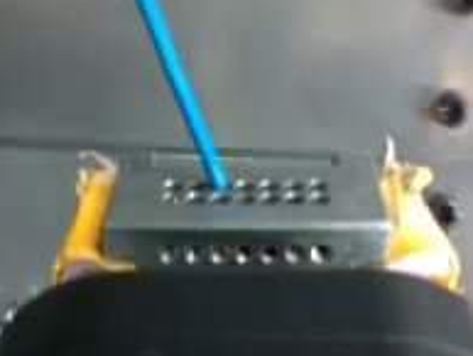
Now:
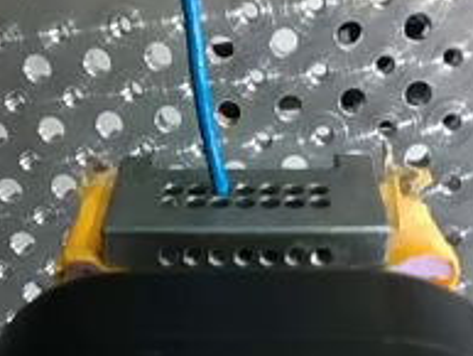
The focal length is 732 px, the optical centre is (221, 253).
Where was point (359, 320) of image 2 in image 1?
on the gripper
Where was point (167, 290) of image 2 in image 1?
on the gripper
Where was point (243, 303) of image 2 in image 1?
on the gripper
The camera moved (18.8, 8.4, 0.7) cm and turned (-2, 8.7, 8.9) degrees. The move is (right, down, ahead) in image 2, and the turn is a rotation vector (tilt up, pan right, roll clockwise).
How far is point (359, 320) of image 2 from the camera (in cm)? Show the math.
Same point in image 1: it moves with the camera, so can't triangulate
Depth by eye ≈ 8.4 cm
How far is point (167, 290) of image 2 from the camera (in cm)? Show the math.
Same point in image 1: it moves with the camera, so can't triangulate
Depth by eye ≈ 8.9 cm
